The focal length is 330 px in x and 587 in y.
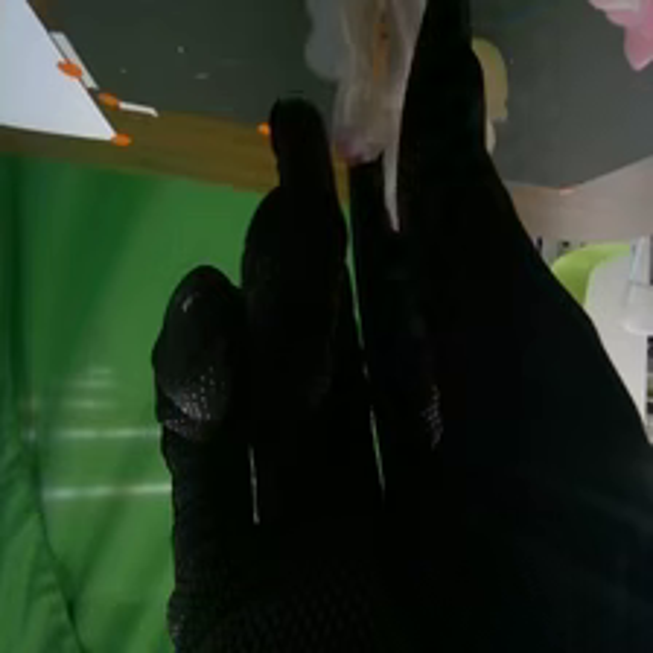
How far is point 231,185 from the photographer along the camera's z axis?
14.46 inches

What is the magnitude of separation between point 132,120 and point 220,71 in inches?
4.03

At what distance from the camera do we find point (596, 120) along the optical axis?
0.761 feet

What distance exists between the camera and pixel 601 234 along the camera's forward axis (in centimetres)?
46.4

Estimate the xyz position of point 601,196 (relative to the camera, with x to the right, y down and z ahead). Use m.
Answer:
(0.289, -0.076, 0.347)

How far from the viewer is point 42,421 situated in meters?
0.952

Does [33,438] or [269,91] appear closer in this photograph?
[269,91]

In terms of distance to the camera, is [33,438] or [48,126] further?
[33,438]

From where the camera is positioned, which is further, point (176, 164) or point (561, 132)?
point (176, 164)

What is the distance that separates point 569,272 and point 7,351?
3320 millimetres

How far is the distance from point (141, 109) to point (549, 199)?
401 mm

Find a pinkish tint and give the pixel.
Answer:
[383, 74]

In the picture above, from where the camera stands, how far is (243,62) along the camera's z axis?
0.645ft

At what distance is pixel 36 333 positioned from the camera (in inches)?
35.68

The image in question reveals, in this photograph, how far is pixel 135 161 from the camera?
12.61 inches

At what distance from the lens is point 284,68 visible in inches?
7.88

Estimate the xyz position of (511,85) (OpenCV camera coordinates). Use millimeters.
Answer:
(113, -84, 204)

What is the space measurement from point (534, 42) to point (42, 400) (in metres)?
1.227
